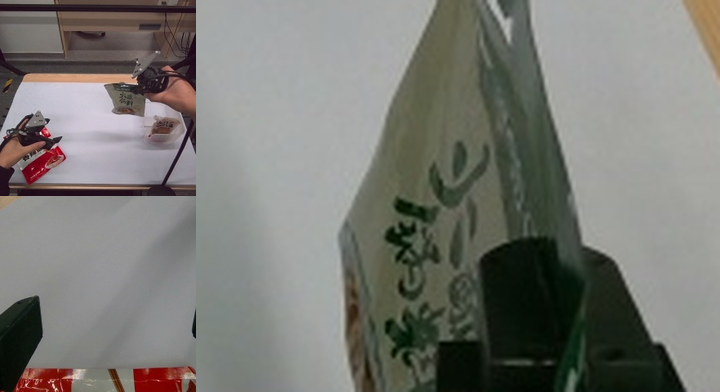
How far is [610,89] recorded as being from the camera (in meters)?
0.430

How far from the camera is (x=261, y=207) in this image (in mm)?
354

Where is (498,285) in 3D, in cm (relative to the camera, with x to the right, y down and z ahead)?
(0.5, 1.2, 9.7)

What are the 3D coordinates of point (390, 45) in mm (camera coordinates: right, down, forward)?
(-36, -80, 401)

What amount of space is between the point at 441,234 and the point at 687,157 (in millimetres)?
303

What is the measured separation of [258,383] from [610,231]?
19.9 centimetres

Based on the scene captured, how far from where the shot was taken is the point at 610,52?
0.438 m

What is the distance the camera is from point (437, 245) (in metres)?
0.162

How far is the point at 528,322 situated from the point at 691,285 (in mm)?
340

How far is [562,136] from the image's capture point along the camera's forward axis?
1.346ft

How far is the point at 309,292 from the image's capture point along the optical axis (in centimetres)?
34.7

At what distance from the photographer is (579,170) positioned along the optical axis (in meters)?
0.407

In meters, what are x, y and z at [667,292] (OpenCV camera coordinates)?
(0.115, 0.053, 0.397)

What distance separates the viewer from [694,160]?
43.0 cm

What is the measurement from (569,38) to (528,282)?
1.164 feet

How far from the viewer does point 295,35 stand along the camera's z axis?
38.8 cm
